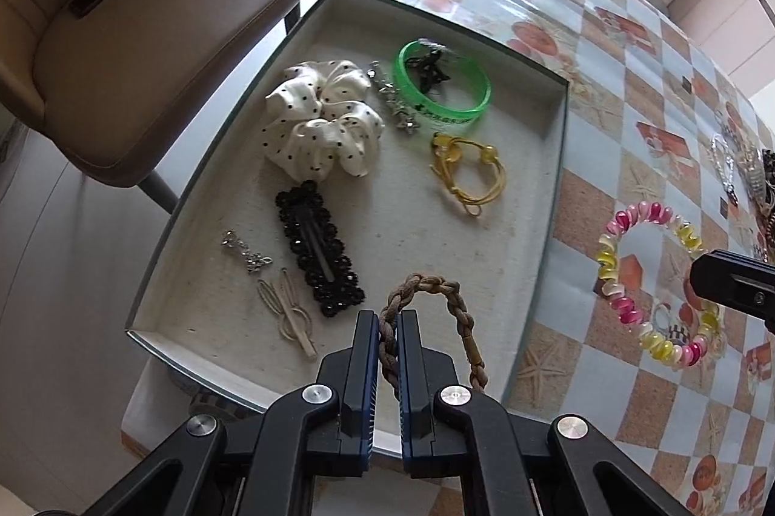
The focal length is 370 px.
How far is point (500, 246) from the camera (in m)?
0.25
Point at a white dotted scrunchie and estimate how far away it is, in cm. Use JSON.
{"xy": [322, 124], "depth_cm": 19.3}
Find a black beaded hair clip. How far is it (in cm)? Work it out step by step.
Position in the image: (315, 241)
Edge pixels: (291, 189), (344, 308)
Apparent span = sqrt((344 - 291)^2 + (308 - 189)^2) = 130 px
Real span ≈ 7.8 cm
Distance = focal length * real span / apparent span = 370 * 7.8 / 130 = 22.2 cm
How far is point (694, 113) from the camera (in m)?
0.35
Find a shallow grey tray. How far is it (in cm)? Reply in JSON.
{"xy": [201, 315], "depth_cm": 20.2}
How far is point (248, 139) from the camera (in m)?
0.23
